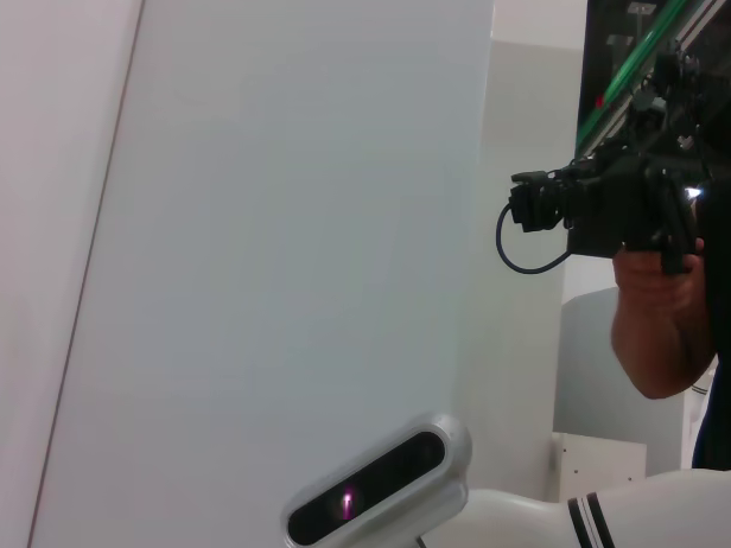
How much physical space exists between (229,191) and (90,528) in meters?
0.372

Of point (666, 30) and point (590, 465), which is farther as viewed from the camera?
point (666, 30)

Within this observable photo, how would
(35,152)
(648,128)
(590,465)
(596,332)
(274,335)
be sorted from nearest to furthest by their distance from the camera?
(35,152)
(274,335)
(648,128)
(590,465)
(596,332)

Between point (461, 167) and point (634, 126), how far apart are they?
16.29 inches

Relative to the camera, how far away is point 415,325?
75.7cm

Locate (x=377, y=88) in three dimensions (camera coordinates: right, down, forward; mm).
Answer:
(14, -211, 821)

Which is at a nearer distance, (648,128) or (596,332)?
(648,128)

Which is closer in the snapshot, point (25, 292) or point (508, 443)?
point (25, 292)

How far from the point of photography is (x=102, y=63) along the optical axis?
2.510 ft

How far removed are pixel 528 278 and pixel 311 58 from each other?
121.5 cm

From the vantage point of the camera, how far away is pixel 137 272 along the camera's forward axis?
30.54 inches

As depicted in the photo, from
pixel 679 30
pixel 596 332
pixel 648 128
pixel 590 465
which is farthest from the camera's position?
pixel 679 30

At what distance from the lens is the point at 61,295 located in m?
0.727

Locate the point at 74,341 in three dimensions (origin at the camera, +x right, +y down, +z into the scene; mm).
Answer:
(-306, 71, 760)

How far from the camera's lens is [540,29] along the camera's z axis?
2.023 m

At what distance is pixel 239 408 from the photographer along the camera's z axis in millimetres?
740

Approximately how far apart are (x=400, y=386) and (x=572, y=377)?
180.0 centimetres

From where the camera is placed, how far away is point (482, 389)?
1838 mm

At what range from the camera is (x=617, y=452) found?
173.9 centimetres

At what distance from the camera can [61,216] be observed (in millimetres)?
710

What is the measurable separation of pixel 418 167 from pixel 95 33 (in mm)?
361

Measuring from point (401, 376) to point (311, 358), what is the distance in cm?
9.5

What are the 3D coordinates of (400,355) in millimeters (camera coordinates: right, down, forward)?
(36, 85, 749)
